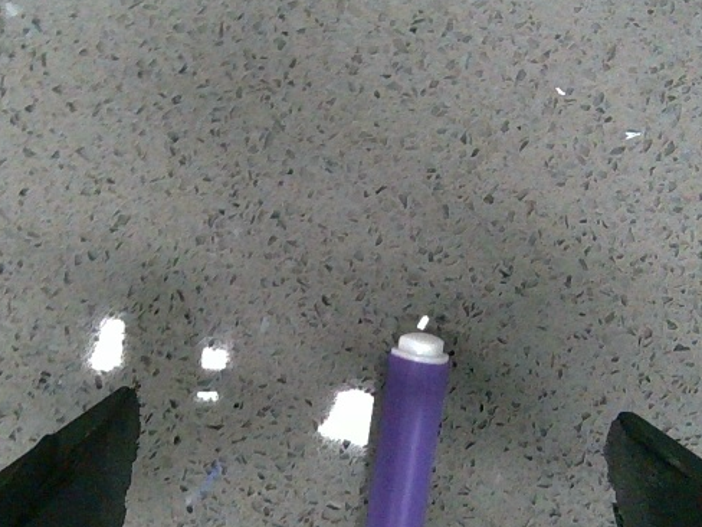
Range to the point at (345,79)? A rough figure will do. Don't use digits.

One hundred fifty-four millimetres.

Find the distance between the point at (655,231) and the camera. A rough figure will do. Don't use digits.

One hundred sixty-five millimetres.

Please report the distance between the lens and the point at (52,506). A rough figure will do. Don't use digits.

Sixty-nine millimetres.

Give the depth of the point at (256,232) relative to the camera. A rough figure will do. Don't use digits.

One hundred fifty millimetres.

How far into the scene is the point at (225,327), counting from the camera? A rough figure will do. Don't use digits.

One hundred forty-nine millimetres.

depth from camera for the point at (99,56)
A rough figure will do. Don't use digits.

One hundred forty-five millimetres.

Camera distance of the point at (302,210)? A rough figure will do. Don't use digits.

One hundred fifty-two millimetres.

